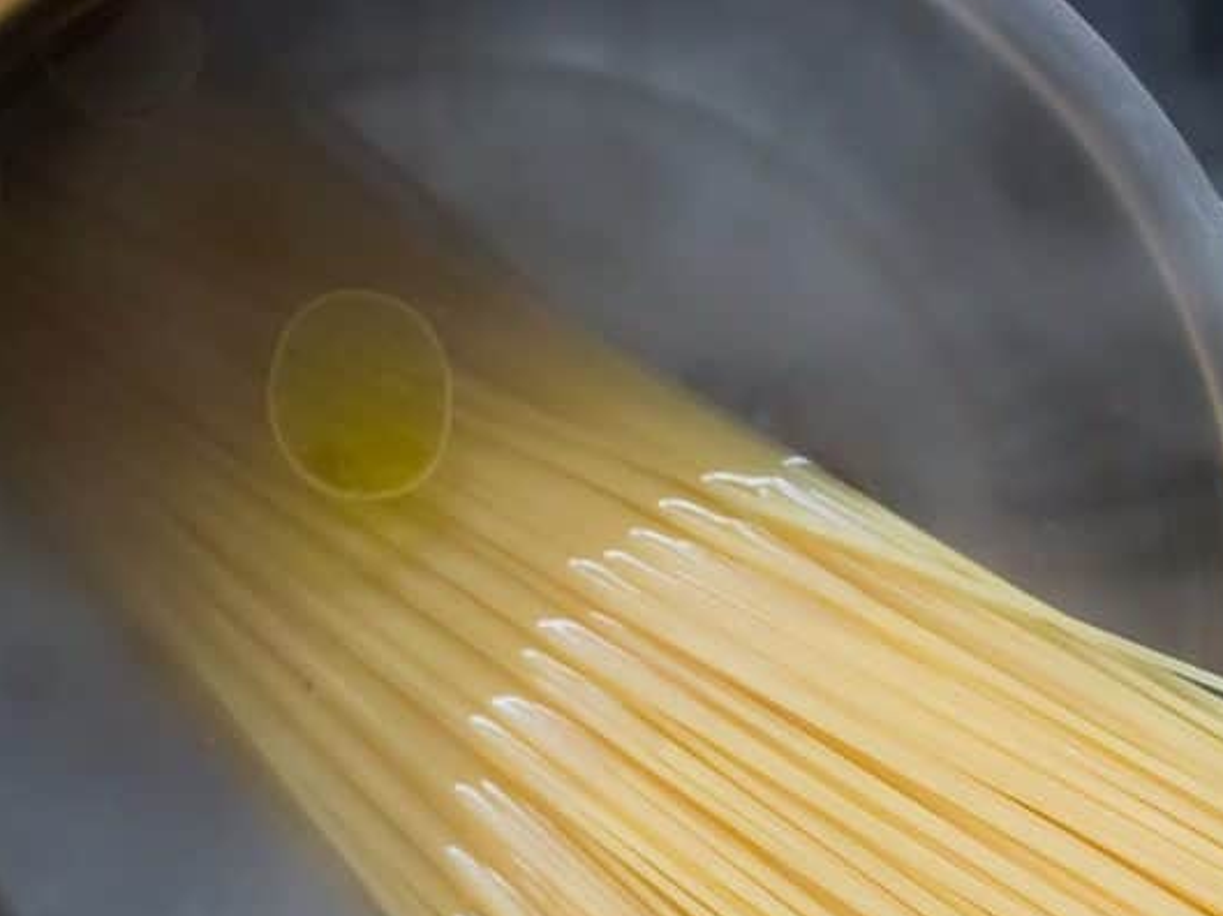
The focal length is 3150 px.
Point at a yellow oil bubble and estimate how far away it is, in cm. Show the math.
Pixel: (361, 394)
Endpoints: (343, 292), (377, 498)
Apparent size = sqrt((377 - 343)^2 + (498 - 292)^2) = 209 px
True size: about 3.0 cm
Depth = focal length * true size / apparent size = 3150 * 3.0 / 209 = 45.2 cm
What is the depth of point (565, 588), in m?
0.423
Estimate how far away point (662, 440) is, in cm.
43.8
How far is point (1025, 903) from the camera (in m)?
0.372
